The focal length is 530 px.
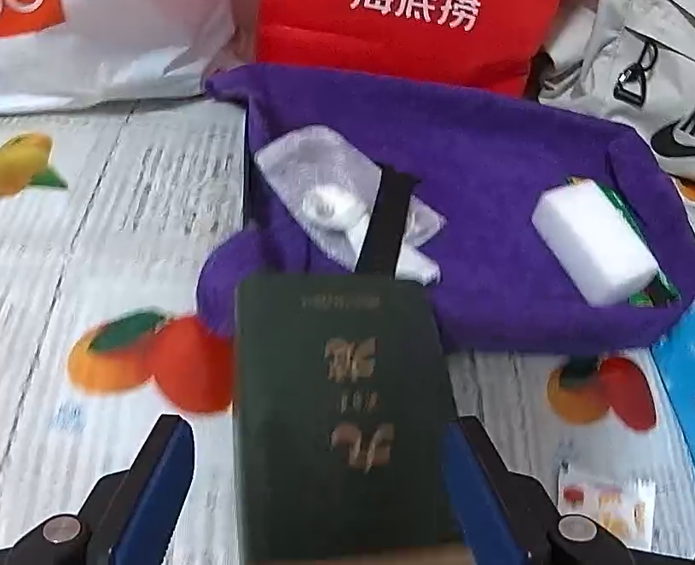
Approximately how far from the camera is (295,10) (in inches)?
13.80

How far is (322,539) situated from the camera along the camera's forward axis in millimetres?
142

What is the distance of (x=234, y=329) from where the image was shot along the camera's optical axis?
18.8 cm

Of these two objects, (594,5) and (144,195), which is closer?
(144,195)

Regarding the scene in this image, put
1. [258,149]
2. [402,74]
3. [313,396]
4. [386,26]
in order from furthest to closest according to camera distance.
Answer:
1. [402,74]
2. [386,26]
3. [258,149]
4. [313,396]

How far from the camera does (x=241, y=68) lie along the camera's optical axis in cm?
32.8

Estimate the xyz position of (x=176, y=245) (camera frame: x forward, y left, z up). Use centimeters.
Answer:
(27.5, 9.2, 2.0)

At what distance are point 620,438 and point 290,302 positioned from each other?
0.20 m

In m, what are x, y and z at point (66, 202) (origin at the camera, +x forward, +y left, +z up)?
(0.277, 0.166, 0.048)

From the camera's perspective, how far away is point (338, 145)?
0.34 meters

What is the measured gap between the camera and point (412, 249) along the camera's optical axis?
0.29 m

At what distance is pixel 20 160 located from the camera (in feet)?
0.95

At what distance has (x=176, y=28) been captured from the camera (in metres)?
0.31

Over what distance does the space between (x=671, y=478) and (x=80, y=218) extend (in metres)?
0.38

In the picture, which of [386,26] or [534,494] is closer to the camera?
[534,494]

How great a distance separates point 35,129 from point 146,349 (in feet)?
0.66

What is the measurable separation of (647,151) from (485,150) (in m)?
0.15

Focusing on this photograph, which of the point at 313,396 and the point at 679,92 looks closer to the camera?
the point at 313,396

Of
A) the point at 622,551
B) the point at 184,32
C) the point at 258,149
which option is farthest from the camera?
the point at 184,32

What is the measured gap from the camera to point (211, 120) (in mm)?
351

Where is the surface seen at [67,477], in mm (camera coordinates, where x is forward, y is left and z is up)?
(187, 117, -82)

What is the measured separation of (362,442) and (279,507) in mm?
35

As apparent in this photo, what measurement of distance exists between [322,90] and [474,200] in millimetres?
130
